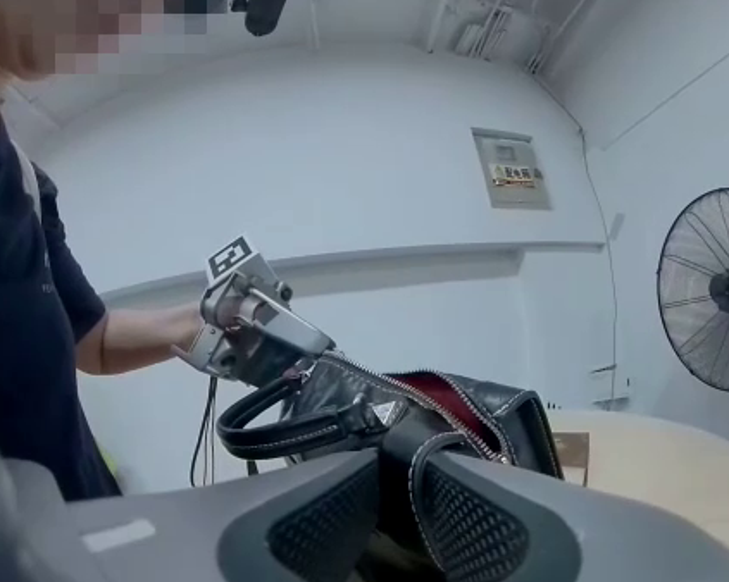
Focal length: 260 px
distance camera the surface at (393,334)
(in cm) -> Maybe 126.3 centimetres.
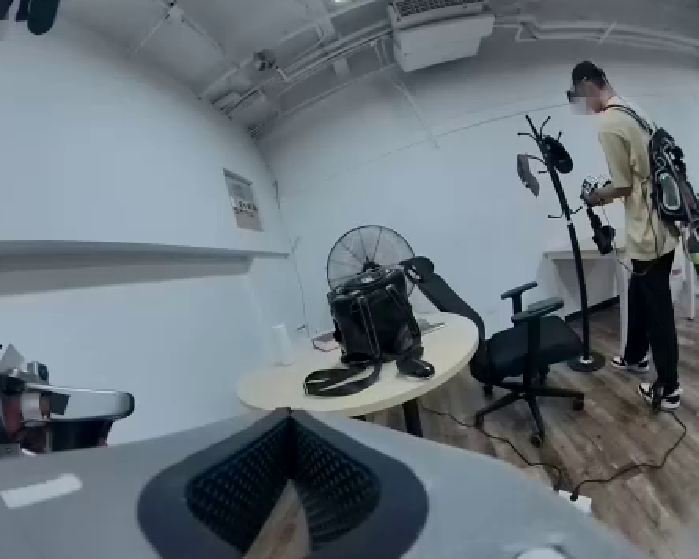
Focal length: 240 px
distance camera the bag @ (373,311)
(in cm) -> Maybe 67.3 centimetres.
